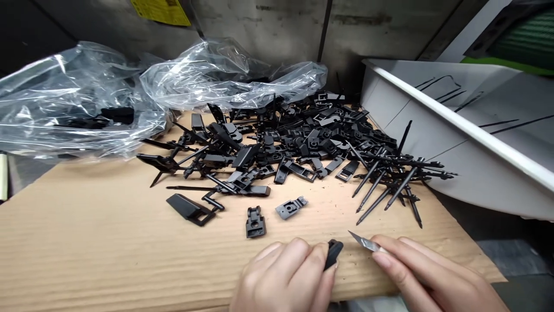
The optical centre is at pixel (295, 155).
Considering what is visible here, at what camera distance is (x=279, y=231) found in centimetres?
16.2

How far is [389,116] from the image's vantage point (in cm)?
27.9

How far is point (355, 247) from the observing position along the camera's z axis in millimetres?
154

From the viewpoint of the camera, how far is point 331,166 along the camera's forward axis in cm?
20.7

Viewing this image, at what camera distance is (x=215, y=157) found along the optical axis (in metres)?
0.181

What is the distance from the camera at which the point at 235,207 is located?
18.0cm

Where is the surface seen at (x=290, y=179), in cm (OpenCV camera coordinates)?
(-0.8, 4.9, 21.1)

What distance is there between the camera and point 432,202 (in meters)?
0.192

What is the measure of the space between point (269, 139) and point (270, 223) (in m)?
0.142

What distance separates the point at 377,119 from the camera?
31.3 cm

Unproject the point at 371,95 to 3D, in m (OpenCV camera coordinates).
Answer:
(0.181, -0.192, 0.329)

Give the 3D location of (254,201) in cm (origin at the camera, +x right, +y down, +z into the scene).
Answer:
(-5.6, 8.2, 18.8)

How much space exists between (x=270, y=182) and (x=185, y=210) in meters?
0.105

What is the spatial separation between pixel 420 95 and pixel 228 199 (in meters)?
0.327

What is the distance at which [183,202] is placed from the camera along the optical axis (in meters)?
0.164

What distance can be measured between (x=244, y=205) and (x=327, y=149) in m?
0.159

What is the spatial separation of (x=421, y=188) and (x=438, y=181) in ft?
0.100
